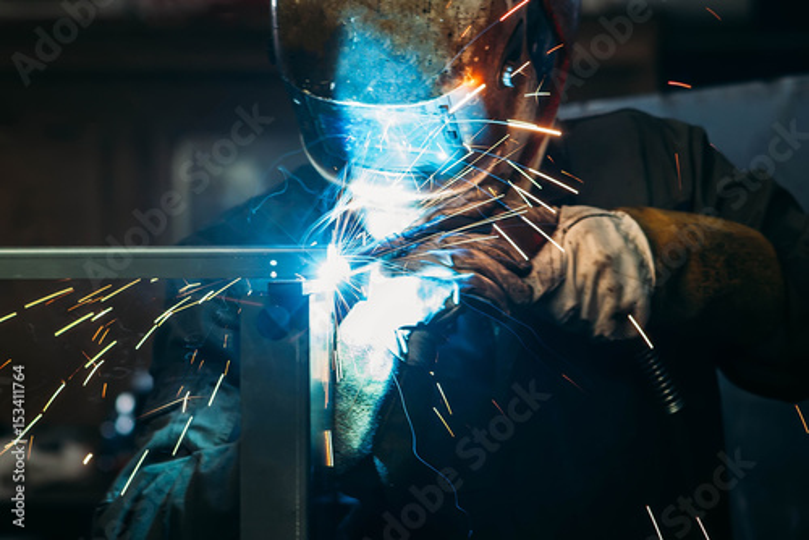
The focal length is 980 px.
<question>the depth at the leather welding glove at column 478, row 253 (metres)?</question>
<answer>About 0.843 metres</answer>
